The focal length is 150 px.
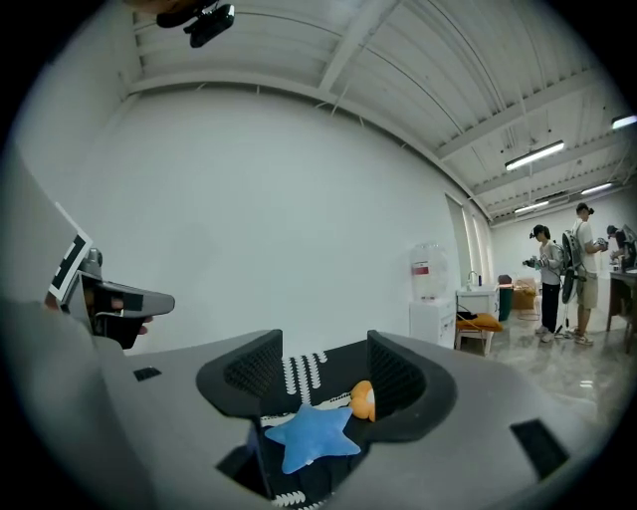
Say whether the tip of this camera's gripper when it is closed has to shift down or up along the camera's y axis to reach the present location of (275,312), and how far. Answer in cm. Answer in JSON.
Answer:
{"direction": "down", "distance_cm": 25.5}

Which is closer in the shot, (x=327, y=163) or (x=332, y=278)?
(x=332, y=278)

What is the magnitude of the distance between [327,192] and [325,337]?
950 mm

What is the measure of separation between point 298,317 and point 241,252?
469 mm

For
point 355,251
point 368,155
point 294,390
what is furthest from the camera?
point 368,155

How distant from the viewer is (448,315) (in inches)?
38.20

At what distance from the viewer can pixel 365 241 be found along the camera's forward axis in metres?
1.08

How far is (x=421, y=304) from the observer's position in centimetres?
108.1

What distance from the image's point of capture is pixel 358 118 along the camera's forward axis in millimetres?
1347

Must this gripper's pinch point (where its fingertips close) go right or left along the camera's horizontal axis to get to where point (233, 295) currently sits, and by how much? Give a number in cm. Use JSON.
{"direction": "left", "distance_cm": 45.7}

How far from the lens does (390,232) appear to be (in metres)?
1.21

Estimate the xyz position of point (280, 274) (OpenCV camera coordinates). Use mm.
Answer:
(-242, 108, 803)

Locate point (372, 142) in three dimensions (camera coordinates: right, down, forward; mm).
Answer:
(520, -1205, 1365)

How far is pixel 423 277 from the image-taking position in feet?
3.69

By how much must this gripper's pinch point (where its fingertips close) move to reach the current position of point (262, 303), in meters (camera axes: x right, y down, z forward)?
(-0.319, 0.202, 0.633)

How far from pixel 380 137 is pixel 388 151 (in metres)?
0.21

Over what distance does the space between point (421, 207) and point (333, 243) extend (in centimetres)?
128.0

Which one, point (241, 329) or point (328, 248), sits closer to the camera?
point (241, 329)

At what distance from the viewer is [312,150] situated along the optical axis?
102.2 centimetres

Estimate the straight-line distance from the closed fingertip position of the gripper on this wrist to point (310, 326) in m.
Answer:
0.80

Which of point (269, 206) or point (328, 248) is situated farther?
point (328, 248)

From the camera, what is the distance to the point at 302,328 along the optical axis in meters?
0.80

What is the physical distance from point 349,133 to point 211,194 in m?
1.34

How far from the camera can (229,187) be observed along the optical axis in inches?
29.54

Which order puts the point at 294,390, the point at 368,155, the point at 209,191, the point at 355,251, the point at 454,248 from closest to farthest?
the point at 294,390
the point at 209,191
the point at 355,251
the point at 368,155
the point at 454,248

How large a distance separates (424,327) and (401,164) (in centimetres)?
173.2

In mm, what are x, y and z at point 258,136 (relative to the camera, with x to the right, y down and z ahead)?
(-469, -837, 859)
